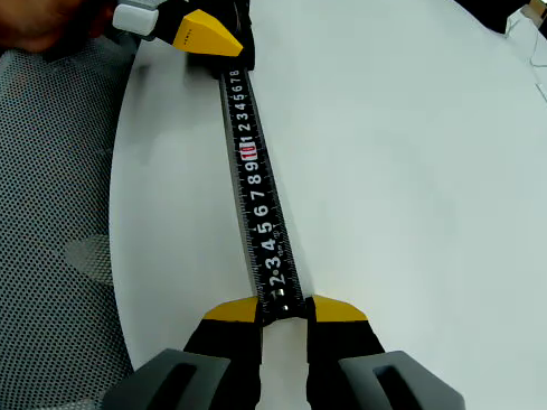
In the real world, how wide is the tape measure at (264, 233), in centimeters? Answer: 2.2 cm
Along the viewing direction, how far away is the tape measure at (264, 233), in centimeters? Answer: 12.1 cm
